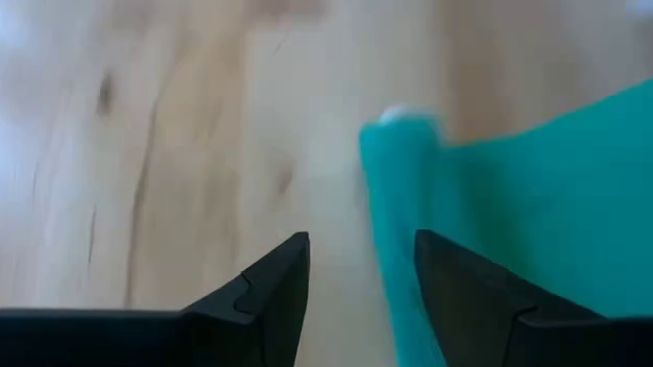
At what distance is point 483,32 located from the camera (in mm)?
183

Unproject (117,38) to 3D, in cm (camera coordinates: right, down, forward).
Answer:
(-11.5, -8.0, 18.4)

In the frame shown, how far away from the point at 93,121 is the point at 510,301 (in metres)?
0.194

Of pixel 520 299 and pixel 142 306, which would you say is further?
pixel 142 306

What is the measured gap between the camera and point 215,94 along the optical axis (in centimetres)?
17.4

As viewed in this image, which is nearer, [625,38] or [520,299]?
[520,299]

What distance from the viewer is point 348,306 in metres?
0.144

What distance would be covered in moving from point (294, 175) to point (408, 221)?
0.185ft

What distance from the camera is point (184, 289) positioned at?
14.6 cm

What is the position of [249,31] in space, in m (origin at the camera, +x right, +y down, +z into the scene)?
(-0.042, -0.083, 0.185)

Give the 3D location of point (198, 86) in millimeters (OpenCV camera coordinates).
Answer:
(-66, -51, 175)

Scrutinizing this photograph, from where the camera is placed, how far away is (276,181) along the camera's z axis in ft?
0.525

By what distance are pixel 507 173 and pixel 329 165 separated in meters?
0.084

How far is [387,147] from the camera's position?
0.157m

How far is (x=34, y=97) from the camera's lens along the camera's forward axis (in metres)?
0.174

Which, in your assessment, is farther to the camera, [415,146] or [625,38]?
[625,38]

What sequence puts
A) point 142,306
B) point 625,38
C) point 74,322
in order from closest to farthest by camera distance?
point 74,322 → point 142,306 → point 625,38

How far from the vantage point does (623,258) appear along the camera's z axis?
0.145 m

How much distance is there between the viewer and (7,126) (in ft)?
0.556

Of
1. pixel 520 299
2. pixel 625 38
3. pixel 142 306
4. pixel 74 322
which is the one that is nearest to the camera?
pixel 74 322

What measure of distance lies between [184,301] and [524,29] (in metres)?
0.221

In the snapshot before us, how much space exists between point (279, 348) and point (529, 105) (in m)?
0.170

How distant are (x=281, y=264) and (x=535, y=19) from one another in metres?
0.199
